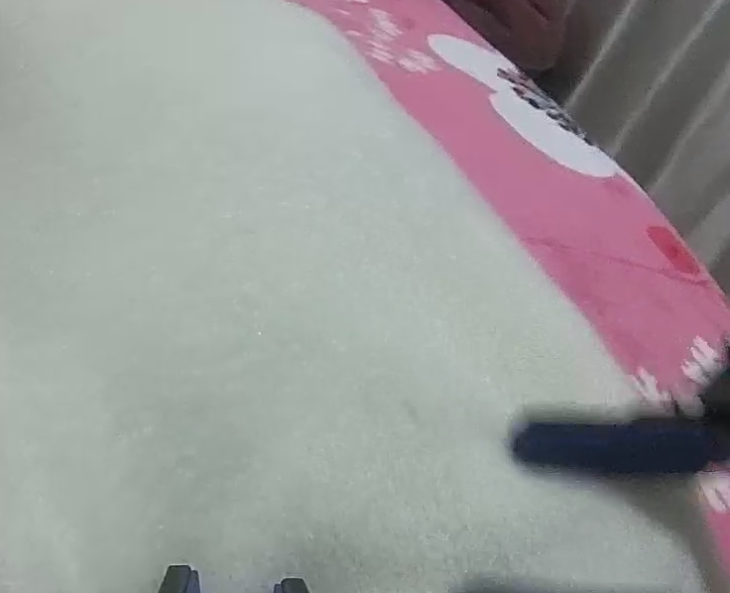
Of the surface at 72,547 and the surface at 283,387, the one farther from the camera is the surface at 283,387.
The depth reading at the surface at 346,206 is 227 millimetres.
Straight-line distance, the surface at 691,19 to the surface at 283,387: 1445 millimetres.
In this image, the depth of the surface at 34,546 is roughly 124 millimetres.
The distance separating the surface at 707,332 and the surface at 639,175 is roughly 1123 millimetres.
